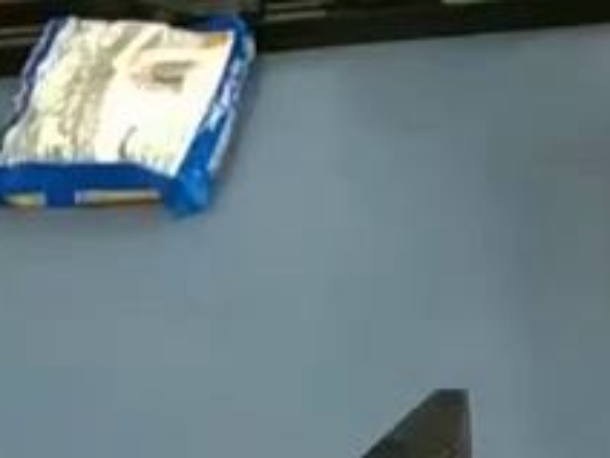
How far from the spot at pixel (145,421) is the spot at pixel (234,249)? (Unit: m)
Roughly 0.094 m in a straight line.

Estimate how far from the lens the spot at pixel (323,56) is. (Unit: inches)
Roughly 21.1 in from the viewpoint.

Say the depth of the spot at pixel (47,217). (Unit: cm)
Estimated at 45.4 cm.

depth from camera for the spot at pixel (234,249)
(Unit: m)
0.414 m, roughly.

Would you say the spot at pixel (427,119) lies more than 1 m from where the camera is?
No

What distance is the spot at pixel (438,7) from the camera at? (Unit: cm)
The depth is 52.4 cm.

